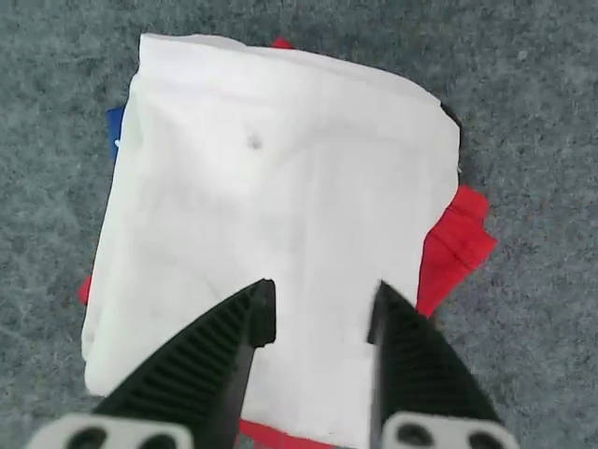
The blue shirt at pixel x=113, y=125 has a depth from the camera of 0.218 meters.
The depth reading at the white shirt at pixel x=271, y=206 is 0.189 meters.
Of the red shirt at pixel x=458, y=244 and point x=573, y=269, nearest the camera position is the red shirt at pixel x=458, y=244.
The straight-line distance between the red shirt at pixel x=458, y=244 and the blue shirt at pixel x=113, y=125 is 0.186 meters.
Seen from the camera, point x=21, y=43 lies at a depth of 0.218 meters.
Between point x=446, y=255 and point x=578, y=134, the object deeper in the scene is point x=578, y=134.
